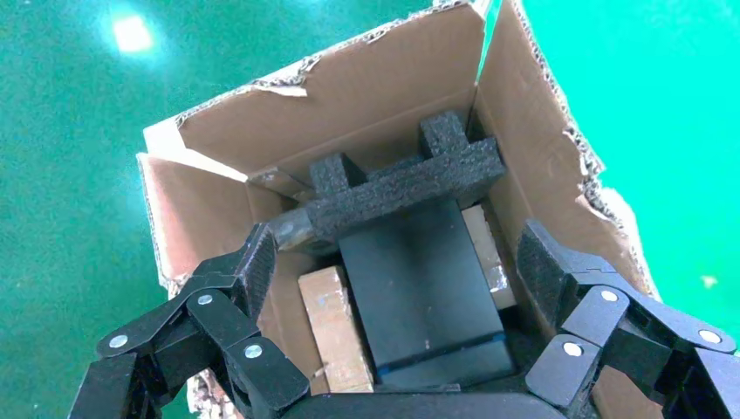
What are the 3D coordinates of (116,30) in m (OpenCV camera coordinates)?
(-0.358, -0.259, 0.529)

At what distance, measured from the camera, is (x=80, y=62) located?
21.03 inches

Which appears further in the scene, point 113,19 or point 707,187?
point 113,19

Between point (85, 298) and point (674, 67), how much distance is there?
30.26 inches

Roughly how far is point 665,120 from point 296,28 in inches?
17.52

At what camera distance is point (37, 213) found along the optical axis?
1.735 ft

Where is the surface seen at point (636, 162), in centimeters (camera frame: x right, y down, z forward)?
(28.7, -5.6, 40.7)

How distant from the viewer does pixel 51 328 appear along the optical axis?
20.09 inches

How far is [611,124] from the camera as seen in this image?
413 mm

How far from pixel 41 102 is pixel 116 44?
5.47 inches

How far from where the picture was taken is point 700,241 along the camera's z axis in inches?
15.72

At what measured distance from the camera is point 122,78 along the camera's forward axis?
52.3 centimetres

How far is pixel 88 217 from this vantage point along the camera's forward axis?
0.517m

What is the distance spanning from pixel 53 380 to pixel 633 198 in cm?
75.9

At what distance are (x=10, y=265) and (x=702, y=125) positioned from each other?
2.886ft

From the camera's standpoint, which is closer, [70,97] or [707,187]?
[707,187]

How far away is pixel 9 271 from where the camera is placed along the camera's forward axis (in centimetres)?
52.5

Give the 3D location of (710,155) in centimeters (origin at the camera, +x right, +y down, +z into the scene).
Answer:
(35.9, -6.2, 39.7)

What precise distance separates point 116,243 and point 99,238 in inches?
1.07

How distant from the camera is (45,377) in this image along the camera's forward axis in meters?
0.509
